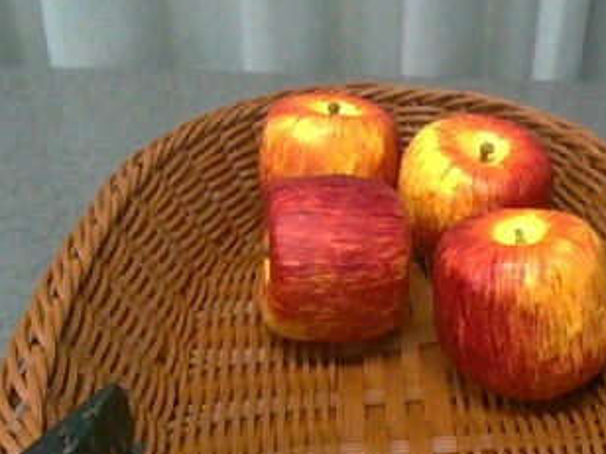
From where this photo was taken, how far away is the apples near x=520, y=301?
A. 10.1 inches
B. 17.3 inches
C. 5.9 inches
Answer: A
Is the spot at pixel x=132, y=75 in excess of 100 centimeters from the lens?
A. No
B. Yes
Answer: A
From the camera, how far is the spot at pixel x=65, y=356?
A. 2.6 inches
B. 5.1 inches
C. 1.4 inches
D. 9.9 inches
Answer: D
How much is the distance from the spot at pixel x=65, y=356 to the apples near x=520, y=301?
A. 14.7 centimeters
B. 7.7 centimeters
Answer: A
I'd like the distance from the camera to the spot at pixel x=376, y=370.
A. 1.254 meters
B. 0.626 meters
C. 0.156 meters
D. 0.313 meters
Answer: D
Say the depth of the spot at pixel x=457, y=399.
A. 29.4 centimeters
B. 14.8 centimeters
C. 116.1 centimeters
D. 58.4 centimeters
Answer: A
